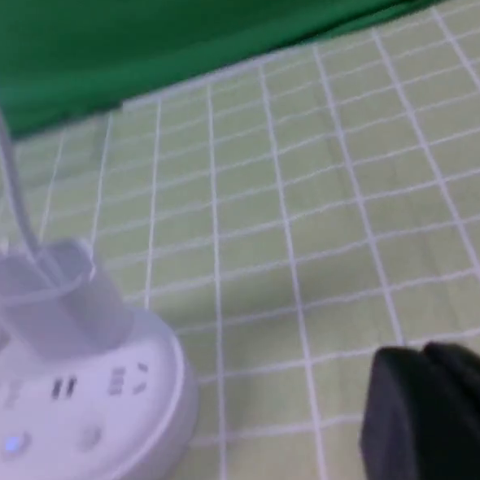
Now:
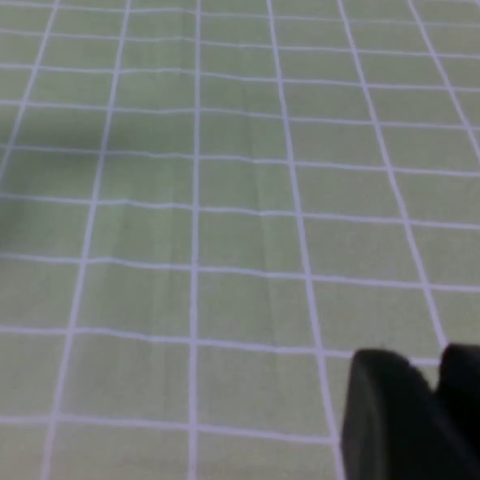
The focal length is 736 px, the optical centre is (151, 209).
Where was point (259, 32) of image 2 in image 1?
[403, 133]
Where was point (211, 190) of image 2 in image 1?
[410, 322]
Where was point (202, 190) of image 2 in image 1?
[402, 324]
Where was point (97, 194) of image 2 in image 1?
[308, 352]
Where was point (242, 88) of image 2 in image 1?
[405, 200]
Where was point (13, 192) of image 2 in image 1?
[236, 370]
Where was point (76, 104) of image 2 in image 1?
[261, 264]
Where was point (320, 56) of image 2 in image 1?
[471, 140]
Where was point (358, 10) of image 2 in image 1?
out of view
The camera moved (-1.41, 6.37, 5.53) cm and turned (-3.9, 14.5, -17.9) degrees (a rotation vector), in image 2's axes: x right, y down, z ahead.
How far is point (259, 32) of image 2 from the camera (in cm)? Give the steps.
In image 1: (403, 133)
Lens distortion: small
Corrected for the turn = (403, 133) rotated by (3.9, -14.5, 17.9) degrees = (229, 137)
Disparity in y = 137 - 32 = 105 px
Pixels from centre = 137 - 209 = -72 px
Depth = (focal length * move down - pixels from centre * move ahead) / disparity = (736 * 6.37 - (-72) * 5.53) / 105 = (4688.32 - (-398.16)) / 105 = 5086.48 / 105 = 48.4 cm
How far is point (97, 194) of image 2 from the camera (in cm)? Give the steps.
In image 1: (308, 352)
Lens distortion: small
Corrected for the turn = (308, 352) rotated by (3.9, -14.5, 17.9) degrees = (79, 311)
Disparity in y = 311 - 194 = 117 px
Pixels from centre = 311 - 209 = 102 px
Depth = (focal length * move down - pixels from centre * move ahead) / disparity = (736 * 6.37 - 102 * 5.53) / 117 = (4688.32 - 564.06) / 117 = 4124.26 / 117 = 35.3 cm
